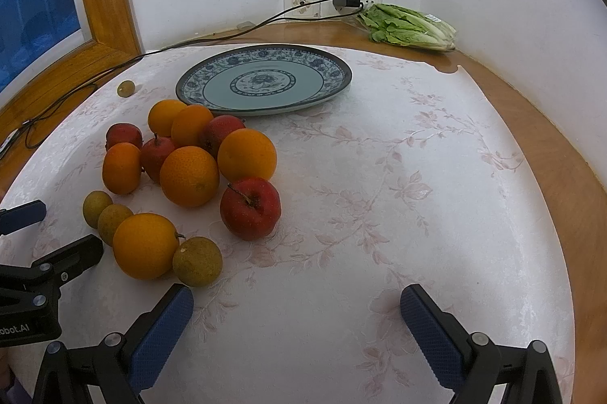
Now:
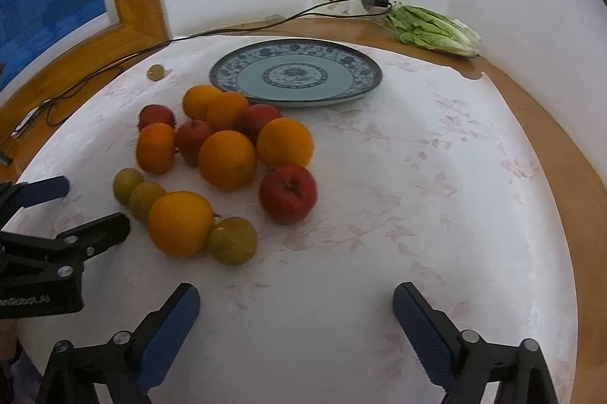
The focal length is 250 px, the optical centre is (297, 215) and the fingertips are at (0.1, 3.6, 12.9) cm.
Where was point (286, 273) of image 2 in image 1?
[254, 292]
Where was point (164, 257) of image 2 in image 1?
[132, 280]
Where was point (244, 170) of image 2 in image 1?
[206, 186]
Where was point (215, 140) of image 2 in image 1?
[175, 158]
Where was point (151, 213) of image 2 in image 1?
[115, 238]
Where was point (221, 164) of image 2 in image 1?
[182, 182]
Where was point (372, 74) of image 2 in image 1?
[342, 75]
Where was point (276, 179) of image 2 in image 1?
[235, 195]
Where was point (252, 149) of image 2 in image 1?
[213, 164]
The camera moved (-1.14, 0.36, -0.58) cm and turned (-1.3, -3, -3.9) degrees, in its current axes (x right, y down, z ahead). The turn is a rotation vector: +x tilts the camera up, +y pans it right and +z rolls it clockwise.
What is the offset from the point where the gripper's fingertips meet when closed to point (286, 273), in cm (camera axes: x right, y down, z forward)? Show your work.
Match in image 1: (254, 292)
Lens distortion: too large to triangulate
Depth by eye ≈ 12.3 cm
Right of the camera = (x - centre x) × depth / focal length = (286 - 297) × 12.3 / 250 = -0.5 cm
Down from the camera = (y - centre y) × depth / focal length = (273 - 215) × 12.3 / 250 = 2.9 cm
From the fingertips = (right, down, depth) - fingertips = (-0.5, 2.9, 12.3) - (0.1, 3.6, 12.9) = (-0.6, -0.7, -0.6) cm
Between the fingers? yes
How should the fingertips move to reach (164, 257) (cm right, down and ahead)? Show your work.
Match in image 1: (132, 280)
Lens distortion: too large to triangulate
Depth by eye ≈ 12.6 cm
Right of the camera ≈ -7.5 cm
Down from the camera ≈ 2.3 cm
From the fingertips = (right, down, depth) - fingertips = (-7.5, 2.3, 12.6) - (0.1, 3.6, 12.9) = (-7.6, -1.3, -0.3) cm
Between the fingers? no
